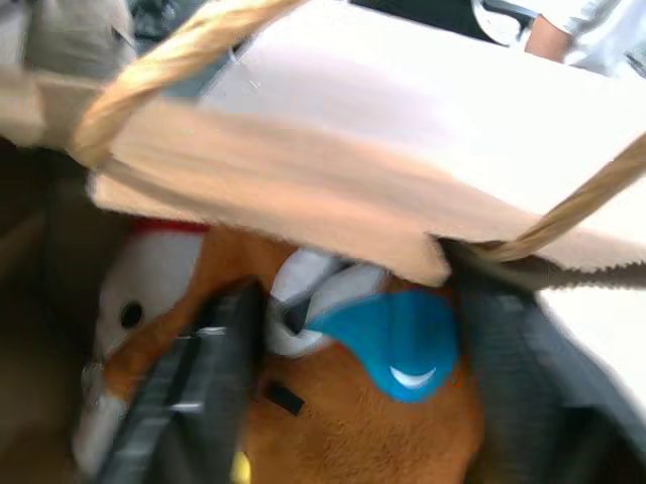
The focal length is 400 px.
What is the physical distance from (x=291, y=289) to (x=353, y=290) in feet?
0.048

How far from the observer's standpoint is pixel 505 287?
0.074 metres

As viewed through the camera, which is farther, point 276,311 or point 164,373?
point 276,311

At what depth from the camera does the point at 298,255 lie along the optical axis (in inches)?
3.65

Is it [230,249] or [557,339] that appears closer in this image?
[557,339]

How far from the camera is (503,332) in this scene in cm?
6.9

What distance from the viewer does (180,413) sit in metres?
0.062

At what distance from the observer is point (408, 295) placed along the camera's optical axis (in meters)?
0.086

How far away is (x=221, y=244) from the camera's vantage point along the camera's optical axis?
10.1 cm

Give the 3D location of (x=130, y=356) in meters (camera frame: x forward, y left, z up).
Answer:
(0.099, 0.047, -0.029)

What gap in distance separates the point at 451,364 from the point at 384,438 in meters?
0.024

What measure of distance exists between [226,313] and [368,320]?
30 millimetres

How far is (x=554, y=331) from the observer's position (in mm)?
66

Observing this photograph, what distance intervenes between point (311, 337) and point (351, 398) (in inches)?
0.65

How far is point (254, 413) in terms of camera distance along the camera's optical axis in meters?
0.092

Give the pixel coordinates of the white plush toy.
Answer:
[151, 293]

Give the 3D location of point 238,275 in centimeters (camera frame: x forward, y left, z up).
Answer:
(9.6, 1.9, -0.8)

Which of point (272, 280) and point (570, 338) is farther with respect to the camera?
point (272, 280)
